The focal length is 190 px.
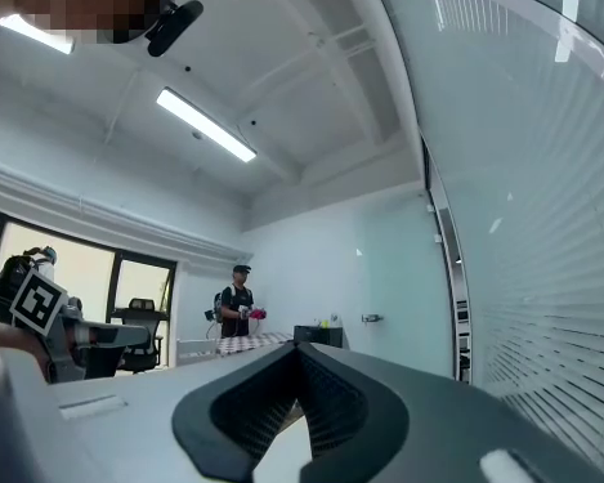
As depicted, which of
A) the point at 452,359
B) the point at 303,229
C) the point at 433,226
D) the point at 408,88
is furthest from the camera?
the point at 303,229

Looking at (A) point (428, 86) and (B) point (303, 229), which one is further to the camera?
(B) point (303, 229)

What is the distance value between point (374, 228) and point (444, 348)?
1.471 m

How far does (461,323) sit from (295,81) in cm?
301.5

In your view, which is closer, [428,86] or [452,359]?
[428,86]

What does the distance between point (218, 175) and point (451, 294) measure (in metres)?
3.799

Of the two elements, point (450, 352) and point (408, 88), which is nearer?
point (408, 88)

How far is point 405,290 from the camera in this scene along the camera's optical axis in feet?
5.976

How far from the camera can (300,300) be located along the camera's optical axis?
99.91 inches

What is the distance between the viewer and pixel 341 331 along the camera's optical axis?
208.0 centimetres

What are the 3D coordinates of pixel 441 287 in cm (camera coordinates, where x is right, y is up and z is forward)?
(135.1, -44.1, 162.1)

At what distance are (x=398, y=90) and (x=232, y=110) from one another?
76.08 inches

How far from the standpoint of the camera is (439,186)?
181.8 cm

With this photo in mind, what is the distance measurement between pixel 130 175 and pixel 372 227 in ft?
10.954

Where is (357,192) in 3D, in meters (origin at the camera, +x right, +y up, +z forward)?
(0.764, 0.679, 2.593)

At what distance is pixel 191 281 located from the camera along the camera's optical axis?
2822mm

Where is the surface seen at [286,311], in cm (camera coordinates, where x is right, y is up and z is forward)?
(-21.7, -97.7, 261.8)

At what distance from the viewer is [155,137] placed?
88.55 inches

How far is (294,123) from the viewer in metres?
2.481

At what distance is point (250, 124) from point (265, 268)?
2.165 m

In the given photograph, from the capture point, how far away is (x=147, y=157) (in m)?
2.345

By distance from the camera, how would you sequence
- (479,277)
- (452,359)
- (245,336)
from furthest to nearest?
(245,336) → (452,359) → (479,277)

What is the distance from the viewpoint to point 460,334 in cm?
143.1
